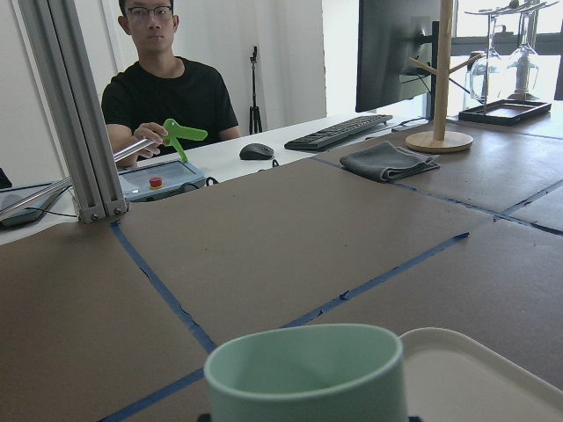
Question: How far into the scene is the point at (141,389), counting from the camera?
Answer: The depth of the point at (141,389) is 12.0 inches.

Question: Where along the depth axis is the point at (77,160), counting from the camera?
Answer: The distance between the lens and the point at (77,160) is 22.3 inches.

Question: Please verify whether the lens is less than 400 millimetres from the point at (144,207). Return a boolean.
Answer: False

